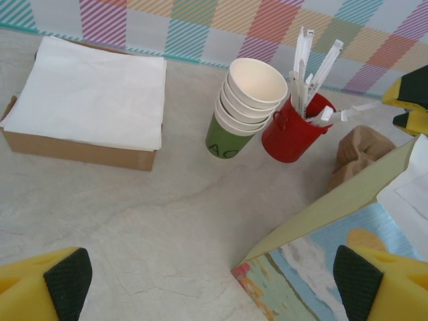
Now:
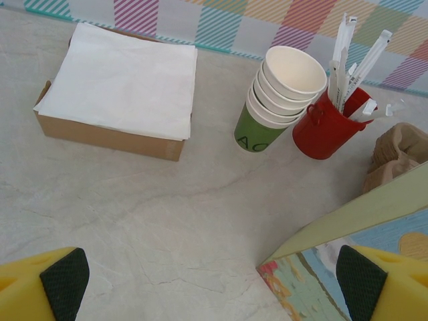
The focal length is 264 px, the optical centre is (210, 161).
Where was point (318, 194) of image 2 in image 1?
[288, 196]
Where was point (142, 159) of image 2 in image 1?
[114, 171]
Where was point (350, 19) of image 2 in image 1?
[308, 32]
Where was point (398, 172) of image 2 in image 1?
[358, 171]
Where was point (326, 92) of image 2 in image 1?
[289, 100]
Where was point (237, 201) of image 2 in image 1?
[210, 207]
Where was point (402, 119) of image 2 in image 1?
[362, 122]
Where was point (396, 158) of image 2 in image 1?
[356, 158]
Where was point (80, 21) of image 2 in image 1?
[46, 33]
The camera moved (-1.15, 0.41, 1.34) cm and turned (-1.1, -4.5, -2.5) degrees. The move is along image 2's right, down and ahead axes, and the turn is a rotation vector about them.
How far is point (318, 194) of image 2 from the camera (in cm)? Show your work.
In image 1: (288, 196)
Lens distortion: small
Without the rotation = (288, 196) rotated by (1.1, 4.5, 2.5) degrees = (309, 196)
Disparity in x = 309 - 318 = -9 px, too small to triangulate
Estimated depth ≈ 46.4 cm
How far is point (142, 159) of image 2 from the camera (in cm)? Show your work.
In image 1: (114, 171)
Lens distortion: small
Without the rotation = (114, 171) rotated by (1.1, 4.5, 2.5) degrees = (137, 162)
Disparity in x = 137 - 142 = -5 px, too small to triangulate
Estimated depth ≈ 41.3 cm
